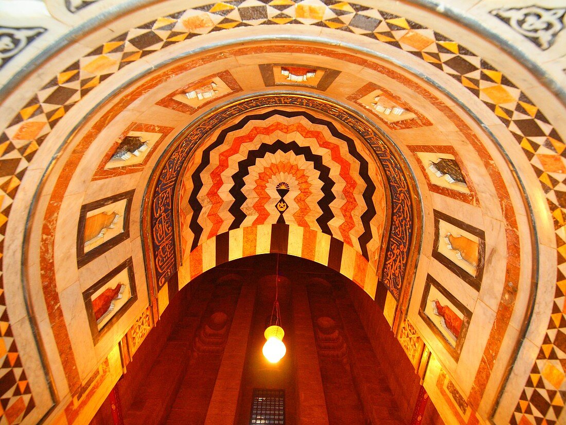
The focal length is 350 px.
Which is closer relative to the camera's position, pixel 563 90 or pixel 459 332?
pixel 563 90

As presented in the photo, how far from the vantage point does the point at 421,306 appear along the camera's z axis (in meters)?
3.74

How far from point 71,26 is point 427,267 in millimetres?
3461

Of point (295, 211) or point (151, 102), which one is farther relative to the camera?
point (295, 211)

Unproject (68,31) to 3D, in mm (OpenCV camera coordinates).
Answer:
(-919, -775, 1505)

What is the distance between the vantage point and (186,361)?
7668 mm

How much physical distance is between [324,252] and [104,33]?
442 centimetres

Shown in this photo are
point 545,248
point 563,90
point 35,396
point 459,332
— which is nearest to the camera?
point 563,90

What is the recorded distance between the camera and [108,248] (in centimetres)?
326

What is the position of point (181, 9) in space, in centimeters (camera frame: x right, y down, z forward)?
(-48, -97, 167)

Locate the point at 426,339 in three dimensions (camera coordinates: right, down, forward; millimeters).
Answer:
(1493, 1319, 3650)

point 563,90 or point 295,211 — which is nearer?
point 563,90

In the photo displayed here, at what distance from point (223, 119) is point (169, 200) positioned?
46.3 inches

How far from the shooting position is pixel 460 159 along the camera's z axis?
8.51 feet

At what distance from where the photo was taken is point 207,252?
5.21 meters

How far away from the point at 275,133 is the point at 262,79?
170cm

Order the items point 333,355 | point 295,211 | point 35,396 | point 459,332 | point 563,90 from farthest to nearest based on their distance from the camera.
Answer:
1. point 333,355
2. point 295,211
3. point 459,332
4. point 35,396
5. point 563,90

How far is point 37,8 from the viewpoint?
1386mm

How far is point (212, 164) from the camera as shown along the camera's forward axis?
4625 mm

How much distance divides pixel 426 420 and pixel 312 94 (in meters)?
4.97

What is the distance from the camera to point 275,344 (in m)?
5.12

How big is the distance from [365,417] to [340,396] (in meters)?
0.62

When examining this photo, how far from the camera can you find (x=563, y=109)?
1569 mm
